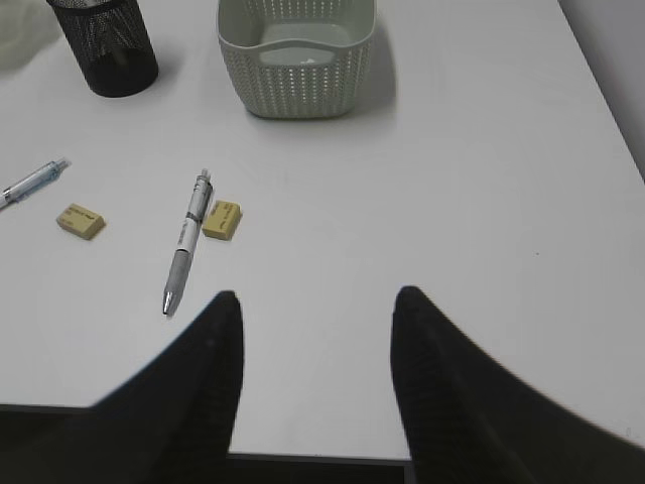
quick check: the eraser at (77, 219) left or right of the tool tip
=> left
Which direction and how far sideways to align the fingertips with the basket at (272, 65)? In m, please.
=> left 0.035
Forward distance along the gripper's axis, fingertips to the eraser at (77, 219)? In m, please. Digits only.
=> 0.280
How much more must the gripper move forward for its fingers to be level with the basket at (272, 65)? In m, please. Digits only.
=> 0.355
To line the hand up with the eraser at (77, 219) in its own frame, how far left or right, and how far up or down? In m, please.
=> left 0.195, then down 0.093
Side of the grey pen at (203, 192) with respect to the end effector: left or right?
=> left
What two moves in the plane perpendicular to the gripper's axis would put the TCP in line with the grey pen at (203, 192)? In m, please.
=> left 0.096, then down 0.080
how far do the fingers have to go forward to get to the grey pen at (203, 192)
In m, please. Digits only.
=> 0.307
